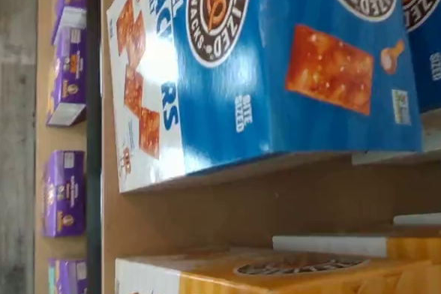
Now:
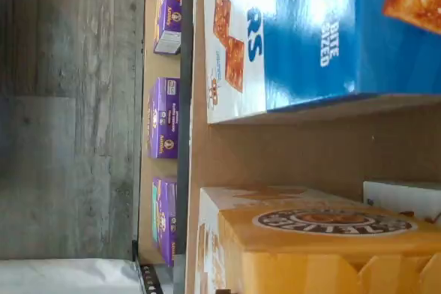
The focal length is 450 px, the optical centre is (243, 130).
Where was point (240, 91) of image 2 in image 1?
[156, 157]
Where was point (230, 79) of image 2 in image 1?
[145, 147]
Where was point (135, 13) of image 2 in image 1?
[25, 86]
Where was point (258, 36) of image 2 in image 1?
[173, 107]
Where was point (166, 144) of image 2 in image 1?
[65, 220]
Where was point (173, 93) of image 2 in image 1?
[71, 166]
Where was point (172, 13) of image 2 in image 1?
[68, 85]
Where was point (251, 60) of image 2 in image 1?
[167, 129]
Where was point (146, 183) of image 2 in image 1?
[41, 266]
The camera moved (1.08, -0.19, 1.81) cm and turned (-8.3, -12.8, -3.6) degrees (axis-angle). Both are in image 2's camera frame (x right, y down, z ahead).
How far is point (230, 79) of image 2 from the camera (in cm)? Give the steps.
In image 1: (145, 147)
Lens distortion: small
Corrected for the turn = (145, 147) rotated by (8.3, 12.8, 3.6) degrees = (248, 79)
Disparity in x = 248 - 230 = 18 px
Pixels from centre = 248 - 243 = 5 px
Depth = (focal length * move right - pixels from centre * move ahead) / disparity = (450 * 1.08 - 5 * 1.81) / 18 = (486 - 9.05) / 18 = 476.95 / 18 = 26.5 cm
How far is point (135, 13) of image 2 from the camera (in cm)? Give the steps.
In image 1: (25, 86)
Lens distortion: small
Corrected for the turn = (25, 86) rotated by (8.3, 12.8, 3.6) degrees = (140, 15)
Disparity in x = 140 - 135 = 5 px, too small to triangulate
Depth by eye ≈ 103.6 cm
